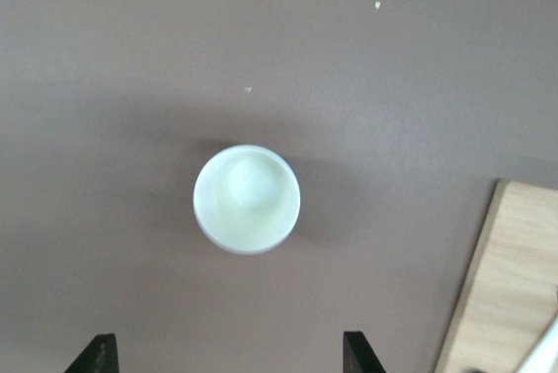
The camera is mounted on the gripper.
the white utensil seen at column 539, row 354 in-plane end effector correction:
26 centimeters to the right and 9 centimeters down
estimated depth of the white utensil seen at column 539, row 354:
33 centimeters
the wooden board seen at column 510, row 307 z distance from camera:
33 centimeters
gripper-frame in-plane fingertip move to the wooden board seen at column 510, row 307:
23 centimeters to the right and 5 centimeters down
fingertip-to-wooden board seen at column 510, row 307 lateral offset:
23 centimeters to the right
